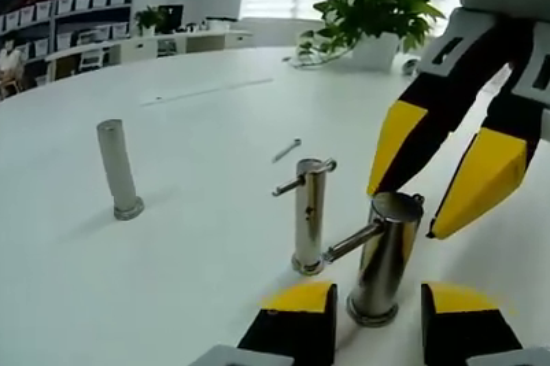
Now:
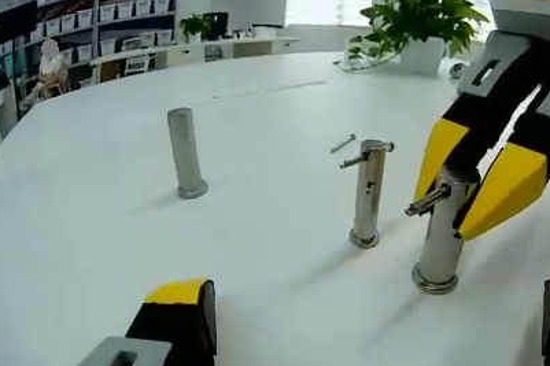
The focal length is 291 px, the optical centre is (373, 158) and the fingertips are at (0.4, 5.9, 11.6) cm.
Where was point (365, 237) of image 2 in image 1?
[308, 264]
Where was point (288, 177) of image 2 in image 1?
[227, 192]
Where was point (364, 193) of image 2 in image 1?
[303, 220]
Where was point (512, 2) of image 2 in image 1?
out of view
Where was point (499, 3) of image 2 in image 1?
out of view
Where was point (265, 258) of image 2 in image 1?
[200, 289]
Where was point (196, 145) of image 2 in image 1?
[128, 161]
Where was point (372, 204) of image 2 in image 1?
[312, 231]
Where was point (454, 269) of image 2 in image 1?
[392, 299]
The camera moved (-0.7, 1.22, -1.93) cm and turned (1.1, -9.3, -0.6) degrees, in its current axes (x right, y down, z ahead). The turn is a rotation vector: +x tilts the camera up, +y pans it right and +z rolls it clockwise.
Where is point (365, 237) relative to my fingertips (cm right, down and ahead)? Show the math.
Same point in image 1: (308, 264)
Lens distortion: too large to triangulate
Depth by eye ~ 16.8 cm
Right of the camera = (x - centre x) * depth / focal length = (365 - 373) * 16.8 / 291 = -0.5 cm
Down from the camera = (y - centre y) * depth / focal length = (237 - 158) * 16.8 / 291 = 4.6 cm
Offset = (right, down, depth) - fingertips = (-0.5, 4.6, 16.8) - (0.4, 5.9, 11.6) = (-0.9, -1.3, 5.2) cm
If I closed now, would that point be between the fingertips? no
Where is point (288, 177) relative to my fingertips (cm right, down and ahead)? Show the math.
Same point in image 1: (227, 192)
Lens distortion: too large to triangulate
Depth by eye ~ 23.5 cm
Right of the camera ~ -7.1 cm
Down from the camera ~ 1.6 cm
Offset = (right, down, depth) - fingertips = (-7.1, 1.6, 23.5) - (0.4, 5.9, 11.6) = (-7.5, -4.3, 11.9) cm
If I closed now, would that point be between the fingertips? no
